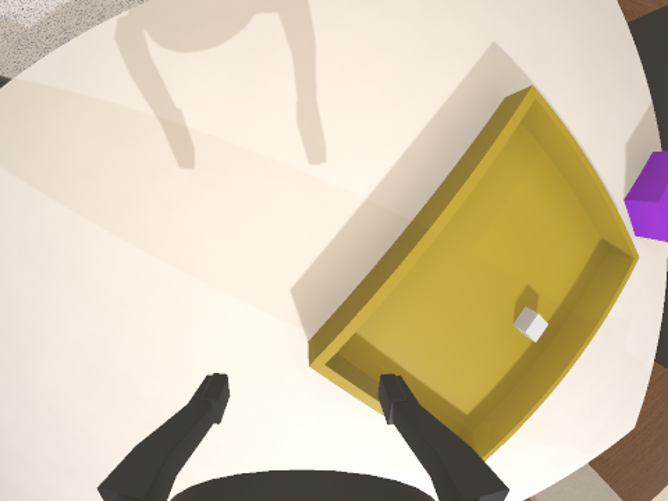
1. How far does the camera sit from the block seen at x=530, y=323 (meters)?
Looking through the camera, the block seen at x=530, y=323 is about 0.234 m away.
2. How far does the camera sit from the tray seen at x=486, y=280 (meters)?
Looking through the camera, the tray seen at x=486, y=280 is about 0.243 m away.
3. How far does the camera sit from the spot at pixel x=240, y=184 (meters)?
Looking through the camera, the spot at pixel x=240, y=184 is about 0.217 m away.
4. How far does the camera sit from the spot at pixel x=142, y=57 (meters)?
Looking through the camera, the spot at pixel x=142, y=57 is about 0.192 m away.
